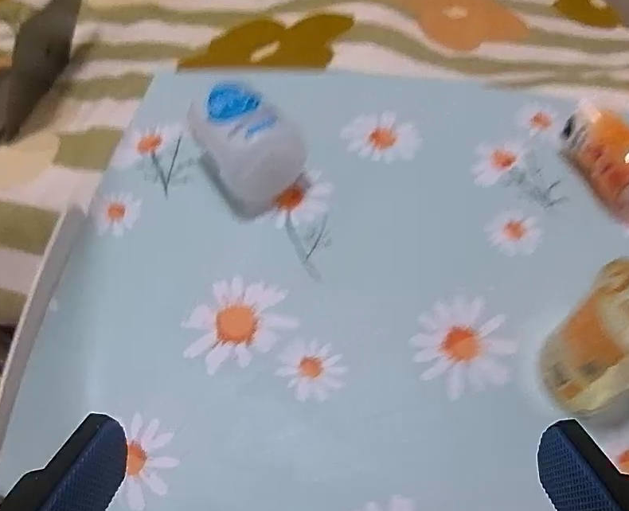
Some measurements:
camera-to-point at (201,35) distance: 846 mm
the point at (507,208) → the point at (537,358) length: 121 mm
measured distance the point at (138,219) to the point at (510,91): 354 mm
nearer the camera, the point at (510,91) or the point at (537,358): the point at (537,358)
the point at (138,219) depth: 335 mm
